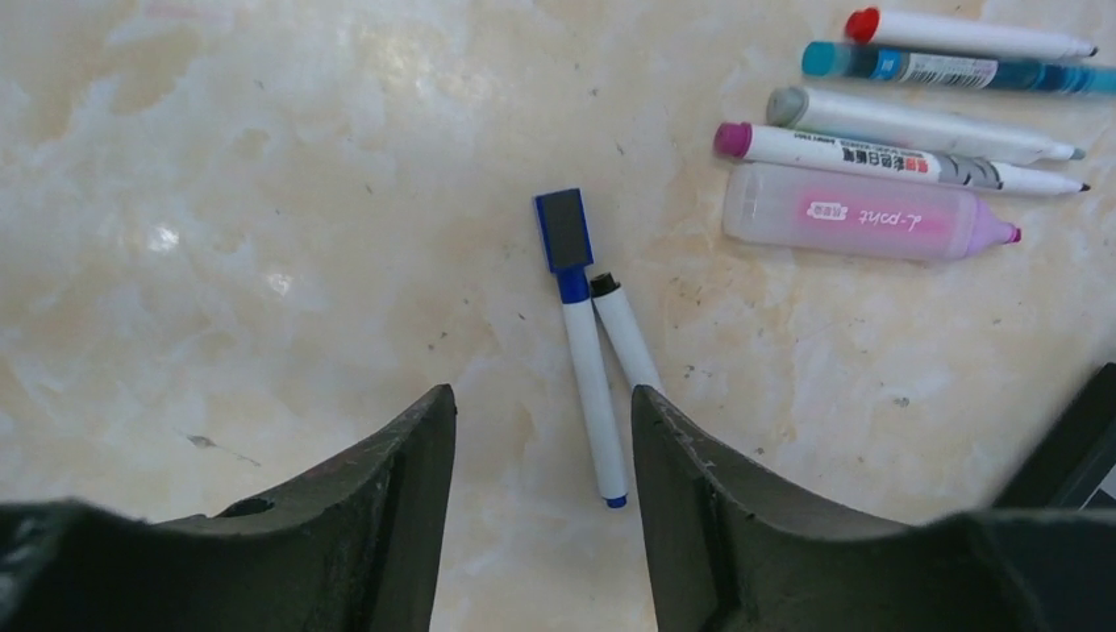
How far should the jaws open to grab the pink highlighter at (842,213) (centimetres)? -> 2.3 centimetres
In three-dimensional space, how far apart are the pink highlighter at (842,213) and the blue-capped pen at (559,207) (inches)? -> 3.4 inches
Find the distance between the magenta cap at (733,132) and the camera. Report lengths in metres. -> 0.168 metres
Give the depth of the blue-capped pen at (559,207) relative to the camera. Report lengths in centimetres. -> 16.2 centimetres
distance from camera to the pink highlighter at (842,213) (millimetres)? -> 172 millimetres
